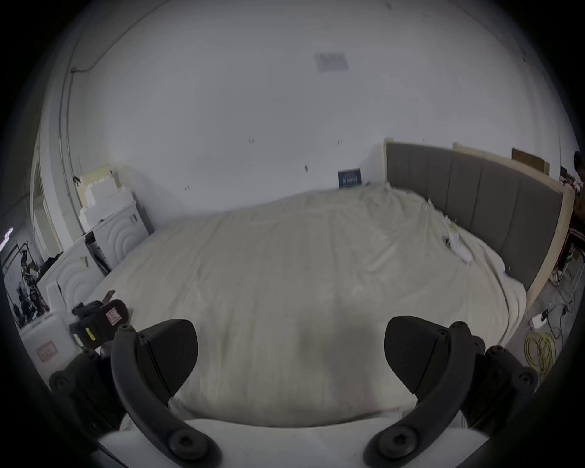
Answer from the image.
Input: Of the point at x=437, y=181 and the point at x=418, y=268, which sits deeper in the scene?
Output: point at x=437, y=181
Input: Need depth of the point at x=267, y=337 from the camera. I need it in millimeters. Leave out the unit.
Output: 346
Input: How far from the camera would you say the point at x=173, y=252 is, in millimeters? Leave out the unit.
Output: 768
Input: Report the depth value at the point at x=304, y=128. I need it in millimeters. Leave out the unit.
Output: 1045
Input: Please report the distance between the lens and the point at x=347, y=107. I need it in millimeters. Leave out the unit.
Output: 942
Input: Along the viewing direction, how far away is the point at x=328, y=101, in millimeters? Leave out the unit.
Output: 932
